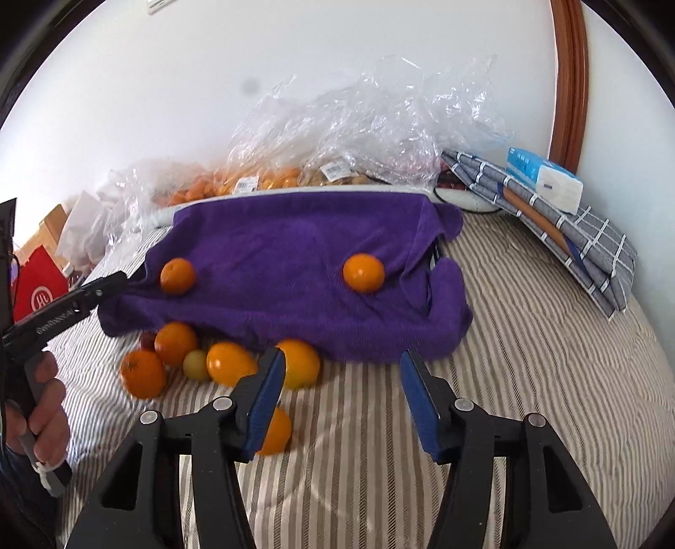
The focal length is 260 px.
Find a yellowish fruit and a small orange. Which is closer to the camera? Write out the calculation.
Yellowish fruit: pixel (303, 362), depth ~ 15.8 cm
Small orange: pixel (362, 271), depth ~ 20.6 cm
Depths: 15.8 < 20.6
Closer to the camera: yellowish fruit
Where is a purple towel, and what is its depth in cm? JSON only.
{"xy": [268, 258], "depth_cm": 27.3}
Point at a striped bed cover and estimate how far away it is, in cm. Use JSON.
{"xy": [355, 481], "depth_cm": 12.0}
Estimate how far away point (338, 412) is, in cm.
15.5
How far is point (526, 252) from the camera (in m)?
0.262
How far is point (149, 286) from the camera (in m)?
0.232
